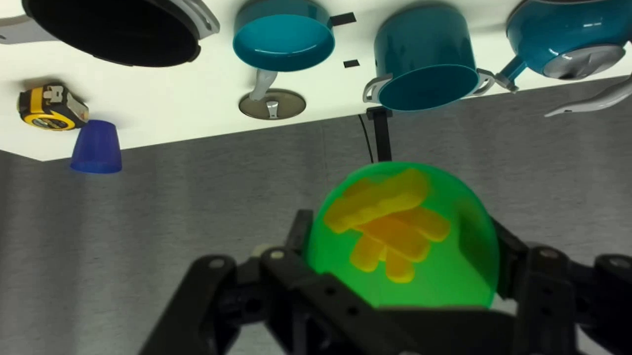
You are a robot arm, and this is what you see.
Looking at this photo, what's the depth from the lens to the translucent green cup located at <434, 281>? about 0.150 metres
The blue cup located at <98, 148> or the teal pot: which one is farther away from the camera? the blue cup
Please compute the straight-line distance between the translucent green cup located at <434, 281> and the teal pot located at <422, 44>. about 0.294 metres
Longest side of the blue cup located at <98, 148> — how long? about 0.088 metres
